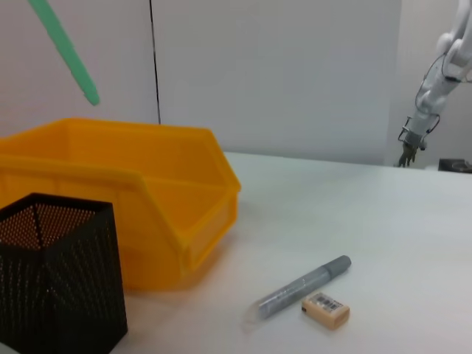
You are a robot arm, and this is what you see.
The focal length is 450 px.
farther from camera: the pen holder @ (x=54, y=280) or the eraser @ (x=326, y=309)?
The eraser.

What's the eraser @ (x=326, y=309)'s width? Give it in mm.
23 millimetres.

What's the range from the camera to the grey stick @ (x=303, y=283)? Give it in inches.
16 inches.

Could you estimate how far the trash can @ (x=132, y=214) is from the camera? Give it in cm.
37 centimetres.

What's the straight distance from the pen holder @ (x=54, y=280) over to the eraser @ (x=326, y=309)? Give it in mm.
209 millimetres.

